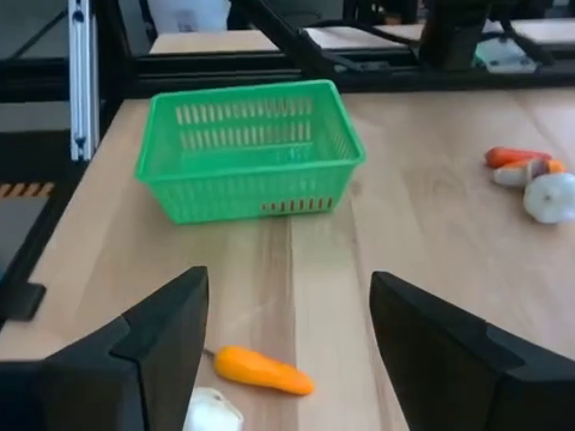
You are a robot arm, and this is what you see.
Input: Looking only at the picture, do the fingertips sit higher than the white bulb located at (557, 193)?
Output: No.
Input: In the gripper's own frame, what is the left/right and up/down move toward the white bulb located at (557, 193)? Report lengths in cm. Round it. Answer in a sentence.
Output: It's 20cm to the right and 2cm down.
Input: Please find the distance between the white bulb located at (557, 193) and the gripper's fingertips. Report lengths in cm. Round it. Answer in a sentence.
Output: It measures 25cm.
